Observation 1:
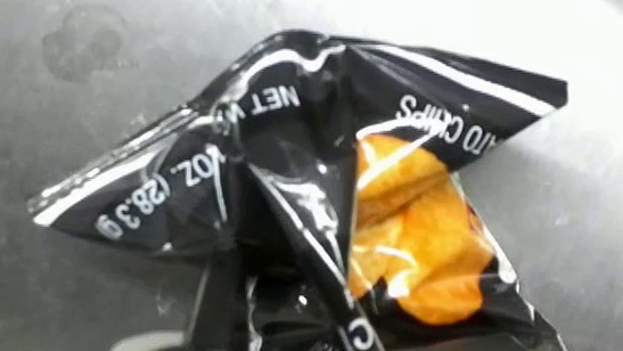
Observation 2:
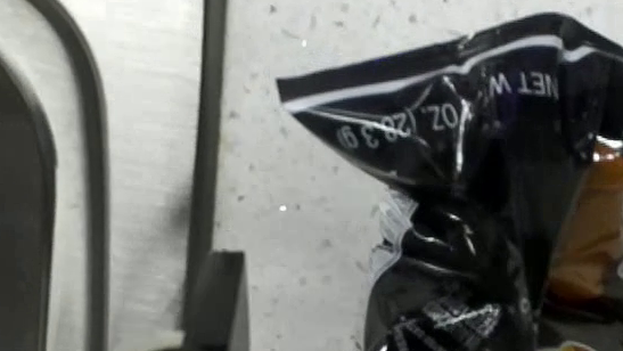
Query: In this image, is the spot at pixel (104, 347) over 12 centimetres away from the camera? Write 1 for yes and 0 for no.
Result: 1
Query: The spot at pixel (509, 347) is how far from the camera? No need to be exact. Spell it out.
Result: Nineteen centimetres
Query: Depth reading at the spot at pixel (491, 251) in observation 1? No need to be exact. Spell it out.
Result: Twenty-one centimetres
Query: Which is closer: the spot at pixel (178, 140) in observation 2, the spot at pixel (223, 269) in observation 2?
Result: The spot at pixel (223, 269) in observation 2
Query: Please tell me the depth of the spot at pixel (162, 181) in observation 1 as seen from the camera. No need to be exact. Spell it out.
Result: Seventeen centimetres
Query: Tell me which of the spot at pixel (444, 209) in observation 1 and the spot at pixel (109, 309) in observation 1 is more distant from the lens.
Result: The spot at pixel (109, 309) in observation 1
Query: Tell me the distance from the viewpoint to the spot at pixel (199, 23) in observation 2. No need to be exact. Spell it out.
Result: Twenty-four centimetres
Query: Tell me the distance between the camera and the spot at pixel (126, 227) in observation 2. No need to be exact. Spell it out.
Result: Twenty-five centimetres
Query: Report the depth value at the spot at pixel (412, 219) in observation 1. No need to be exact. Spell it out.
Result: Nineteen centimetres
